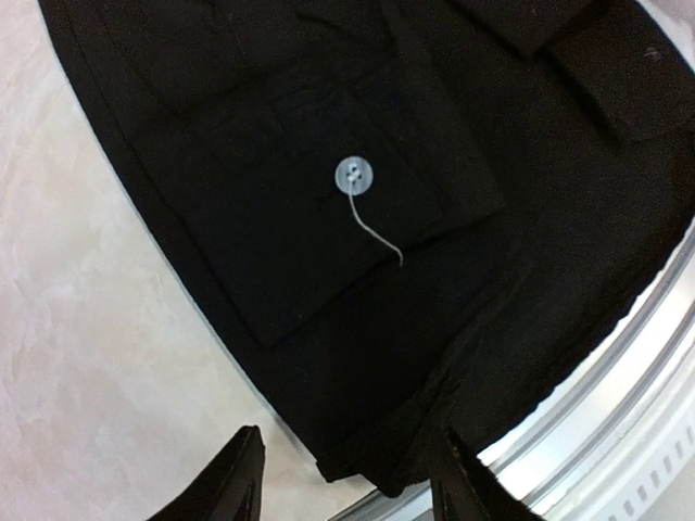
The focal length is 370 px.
The small pale button at pixel x=355, y=168: how wide? No need to be exact.
1 centimetre
What's the distance between the black garment at pixel x=225, y=105 and the small pale button at pixel x=355, y=168? No need to be exact.
5 centimetres
Find the depth of the black garment at pixel x=225, y=105. No need to be exact.
12 centimetres
